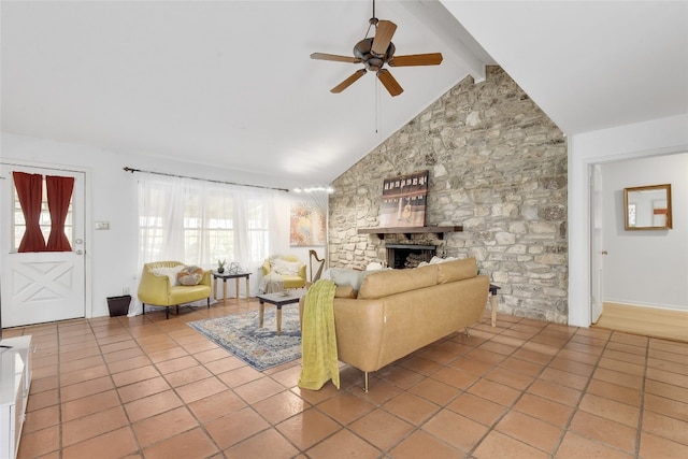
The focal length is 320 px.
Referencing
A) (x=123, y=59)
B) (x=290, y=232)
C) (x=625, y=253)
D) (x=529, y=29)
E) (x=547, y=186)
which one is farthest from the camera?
(x=290, y=232)

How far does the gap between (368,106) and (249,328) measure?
3.86 m

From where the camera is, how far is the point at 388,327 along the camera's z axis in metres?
2.42

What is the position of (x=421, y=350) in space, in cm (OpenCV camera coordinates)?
(80, 125, 330)

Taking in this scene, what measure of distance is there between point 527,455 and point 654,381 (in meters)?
1.74

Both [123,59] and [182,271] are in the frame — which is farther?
[182,271]

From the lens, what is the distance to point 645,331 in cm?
384

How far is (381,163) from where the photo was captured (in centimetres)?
656

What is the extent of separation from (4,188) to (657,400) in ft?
22.9

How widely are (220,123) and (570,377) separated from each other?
507 centimetres

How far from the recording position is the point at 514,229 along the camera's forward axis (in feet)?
15.3

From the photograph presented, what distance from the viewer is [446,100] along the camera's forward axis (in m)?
5.49

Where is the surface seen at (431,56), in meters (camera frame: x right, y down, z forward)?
(0.80, -1.59, 2.94)

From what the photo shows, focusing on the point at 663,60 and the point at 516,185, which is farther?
the point at 516,185

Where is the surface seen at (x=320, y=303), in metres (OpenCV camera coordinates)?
(-0.18, 0.59, 2.54)

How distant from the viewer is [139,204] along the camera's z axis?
16.3 feet

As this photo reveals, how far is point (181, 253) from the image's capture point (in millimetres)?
5371

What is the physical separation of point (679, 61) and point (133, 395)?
195 inches

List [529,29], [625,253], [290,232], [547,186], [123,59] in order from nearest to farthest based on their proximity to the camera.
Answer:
[529,29], [123,59], [547,186], [625,253], [290,232]

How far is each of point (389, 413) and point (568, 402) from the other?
1.29 metres

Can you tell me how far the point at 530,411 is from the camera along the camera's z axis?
7.09 ft

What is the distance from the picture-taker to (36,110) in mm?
3754

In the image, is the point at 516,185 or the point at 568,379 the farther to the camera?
the point at 516,185
